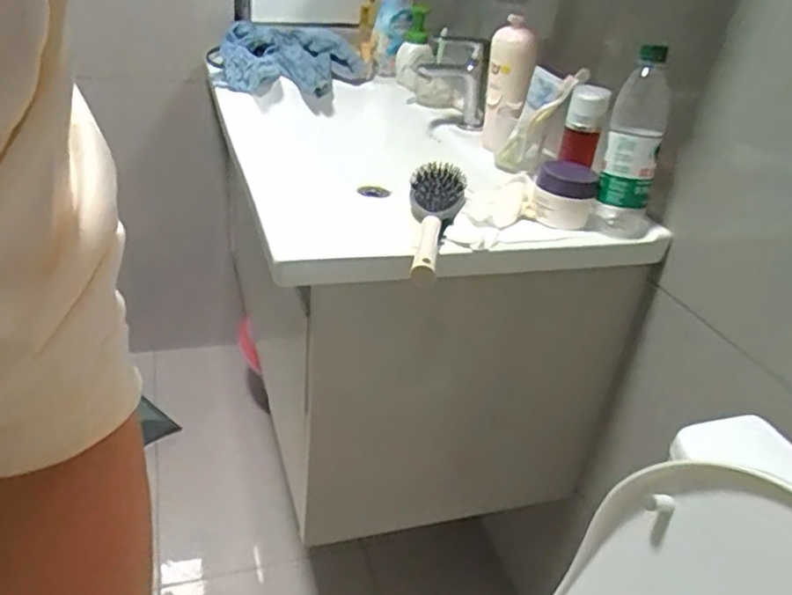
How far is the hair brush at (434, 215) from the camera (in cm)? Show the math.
Edges: (431, 162), (431, 283)
Real size parallel to the image plane ≈ 14.4 cm
Apparent size = 283 − 162 = 121 px
Focal length ≈ 650 px
Distance = focal length × real size / apparent size = 650 × 14.4 / 121 = 77.4 cm
